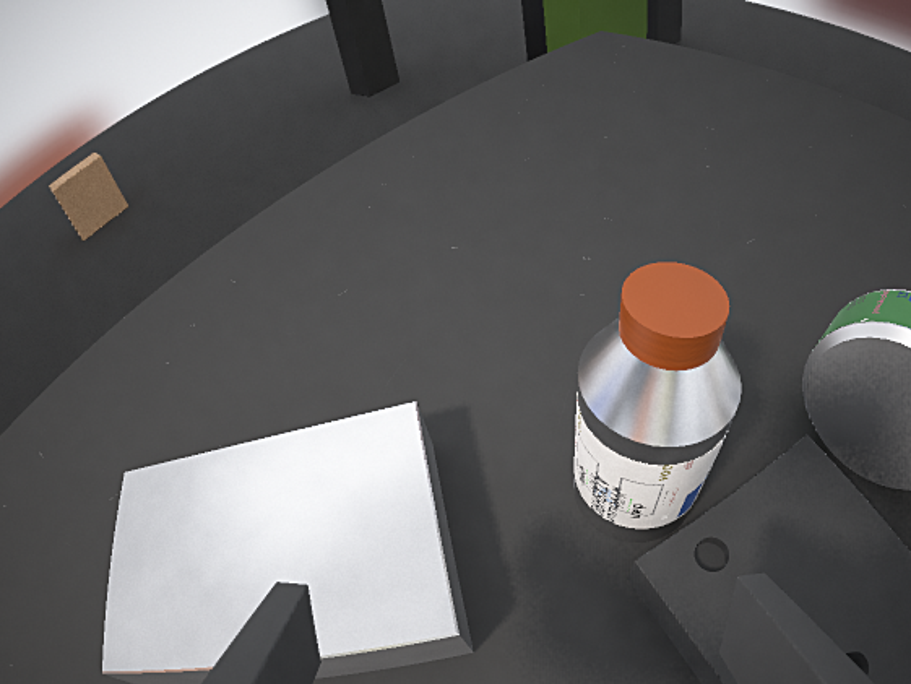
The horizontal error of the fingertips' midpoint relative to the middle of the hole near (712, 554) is 0.075 m.
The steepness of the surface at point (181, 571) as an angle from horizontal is 0°.
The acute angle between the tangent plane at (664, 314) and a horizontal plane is 0°.
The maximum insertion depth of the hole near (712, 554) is 0.006 m.
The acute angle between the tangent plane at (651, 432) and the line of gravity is 32°.
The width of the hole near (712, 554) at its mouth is 0.014 m.
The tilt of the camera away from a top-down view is 44°.
